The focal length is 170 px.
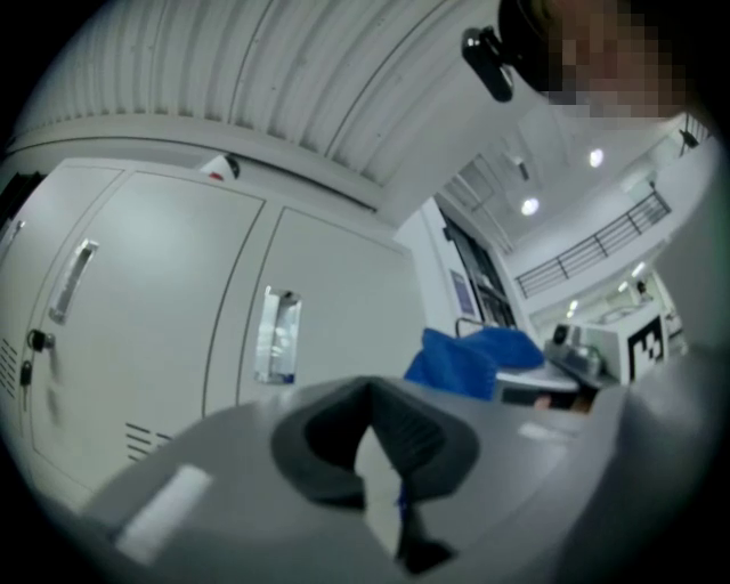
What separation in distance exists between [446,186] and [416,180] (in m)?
3.104

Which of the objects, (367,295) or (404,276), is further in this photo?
(404,276)

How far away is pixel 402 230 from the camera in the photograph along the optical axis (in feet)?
4.646

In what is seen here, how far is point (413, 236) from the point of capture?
4.921ft

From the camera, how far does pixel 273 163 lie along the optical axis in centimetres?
87.0

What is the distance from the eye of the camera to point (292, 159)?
87.1 cm

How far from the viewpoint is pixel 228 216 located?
7.50 inches

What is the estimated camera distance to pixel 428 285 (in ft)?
4.205

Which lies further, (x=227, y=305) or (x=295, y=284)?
(x=295, y=284)

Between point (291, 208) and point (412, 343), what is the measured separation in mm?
304

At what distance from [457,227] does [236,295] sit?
4.756 m

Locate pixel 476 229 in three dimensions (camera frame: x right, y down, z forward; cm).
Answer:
(290.4, -164.5, 396.4)

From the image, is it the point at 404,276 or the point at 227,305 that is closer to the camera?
the point at 227,305

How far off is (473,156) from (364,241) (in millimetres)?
1113

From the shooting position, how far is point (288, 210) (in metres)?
0.250

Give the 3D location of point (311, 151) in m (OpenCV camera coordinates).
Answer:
(-0.385, -1.000, 0.990)

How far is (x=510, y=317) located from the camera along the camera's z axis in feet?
11.484
